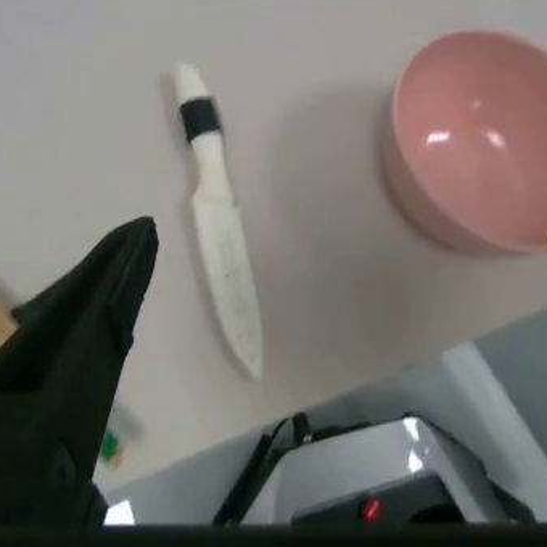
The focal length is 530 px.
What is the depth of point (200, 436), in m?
0.281
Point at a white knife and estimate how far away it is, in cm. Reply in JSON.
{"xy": [216, 208], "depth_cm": 31.7}
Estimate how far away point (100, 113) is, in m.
0.328
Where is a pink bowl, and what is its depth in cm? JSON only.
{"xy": [502, 160], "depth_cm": 37.1}
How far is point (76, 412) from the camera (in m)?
0.085
